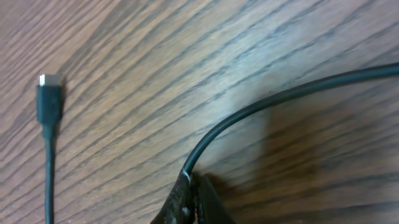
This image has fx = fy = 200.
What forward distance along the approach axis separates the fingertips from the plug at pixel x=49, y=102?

4.1 centimeters.

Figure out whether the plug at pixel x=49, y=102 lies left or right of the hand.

Left.

